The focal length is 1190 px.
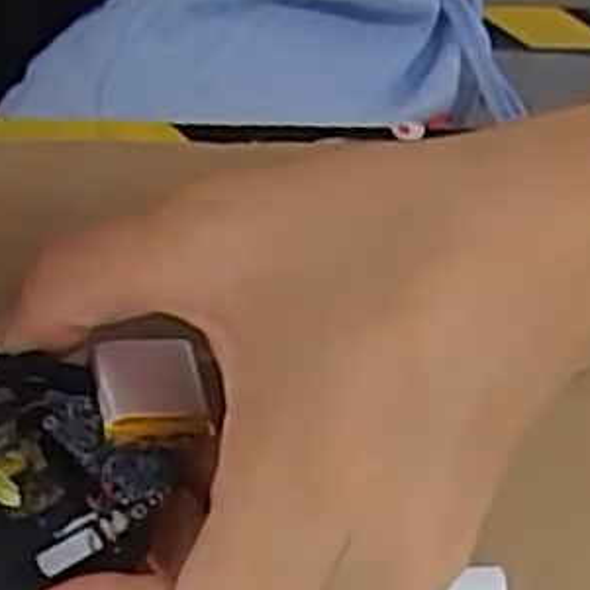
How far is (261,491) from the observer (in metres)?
0.17

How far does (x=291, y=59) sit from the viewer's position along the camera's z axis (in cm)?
39.6

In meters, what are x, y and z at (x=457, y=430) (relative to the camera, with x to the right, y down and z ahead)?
(0.025, 0.021, 0.189)

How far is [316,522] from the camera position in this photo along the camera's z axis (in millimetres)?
173

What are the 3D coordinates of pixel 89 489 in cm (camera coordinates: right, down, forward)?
(-3.8, 3.6, 21.4)

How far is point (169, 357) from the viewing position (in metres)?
0.23

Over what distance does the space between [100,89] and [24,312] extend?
0.533ft

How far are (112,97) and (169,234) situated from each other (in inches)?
6.50

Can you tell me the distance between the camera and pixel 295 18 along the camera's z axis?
1.319ft

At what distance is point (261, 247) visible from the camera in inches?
7.95

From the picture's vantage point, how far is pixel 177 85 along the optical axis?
1.222 feet

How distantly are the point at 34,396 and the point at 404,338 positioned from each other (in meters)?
0.08

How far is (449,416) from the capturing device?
0.19m

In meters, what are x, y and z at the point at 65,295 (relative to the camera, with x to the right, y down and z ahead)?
(-0.041, 0.000, 0.211)

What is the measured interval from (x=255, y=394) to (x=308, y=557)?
0.03 meters

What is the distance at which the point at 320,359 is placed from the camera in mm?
184

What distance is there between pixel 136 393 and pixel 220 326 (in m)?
0.03

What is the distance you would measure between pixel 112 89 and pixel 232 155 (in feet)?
0.35
